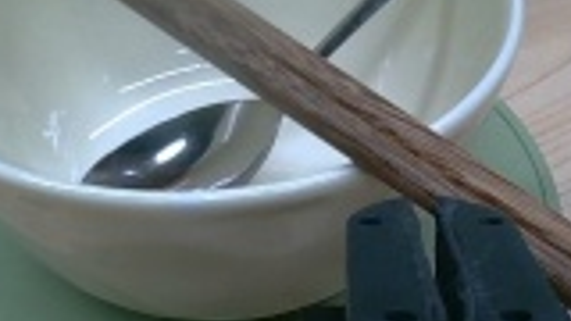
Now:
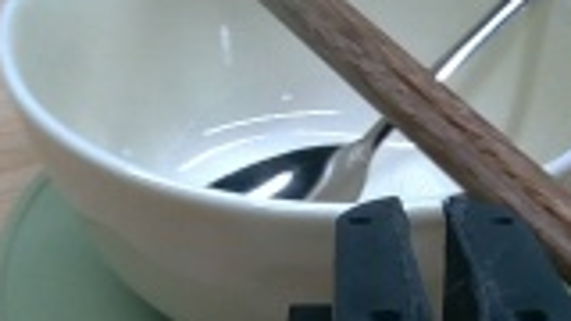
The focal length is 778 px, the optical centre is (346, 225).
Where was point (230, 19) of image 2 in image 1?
out of view
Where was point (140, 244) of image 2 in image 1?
[10, 223]
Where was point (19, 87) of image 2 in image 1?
out of view
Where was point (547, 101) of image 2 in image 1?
[460, 54]
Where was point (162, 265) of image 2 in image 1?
[36, 242]
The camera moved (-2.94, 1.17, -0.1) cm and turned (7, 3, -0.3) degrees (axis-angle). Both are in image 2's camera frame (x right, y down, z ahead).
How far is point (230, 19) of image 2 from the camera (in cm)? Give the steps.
Same point in image 1: out of view, so can't triangulate
Depth by eye ≈ 20.1 cm
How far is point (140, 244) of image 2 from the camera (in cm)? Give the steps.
Same point in image 1: (10, 223)
Lens distortion: small
With the camera's turn undone = (10, 223) rotated by (-7, -3, 0.3) degrees = (-42, 318)
Parallax in x = -42 − 140 = -182 px
Pixels from centre = -42 − 346 = -388 px
Depth = (focal length × move right − pixels from centre × move ahead) / parallax = (778 × (-2.94) − (-388) × (-0.1)) / (-182) = (-2287.32 − 38.8) / (-182) = -2326.12 / (-182) = 12.8 cm
